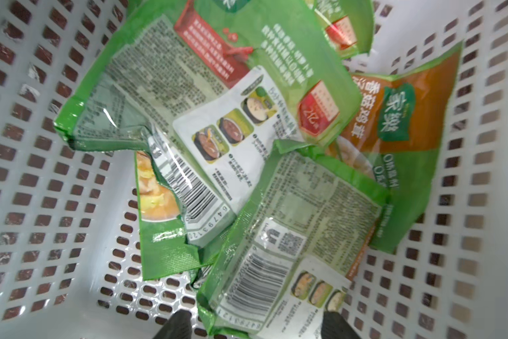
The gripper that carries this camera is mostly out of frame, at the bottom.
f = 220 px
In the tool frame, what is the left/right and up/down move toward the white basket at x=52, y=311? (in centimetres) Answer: Move the gripper 14.8 centimetres left and 5.5 centimetres down.
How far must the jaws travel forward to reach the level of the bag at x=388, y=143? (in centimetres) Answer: 10.2 centimetres.
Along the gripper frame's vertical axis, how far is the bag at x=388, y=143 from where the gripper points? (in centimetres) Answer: The gripper's vertical error to the bag at x=388, y=143, expressed in its own frame, is 4.6 centimetres up.
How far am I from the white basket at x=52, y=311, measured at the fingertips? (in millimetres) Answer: The white basket at x=52, y=311 is 165 millimetres away.
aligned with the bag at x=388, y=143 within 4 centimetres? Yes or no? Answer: no
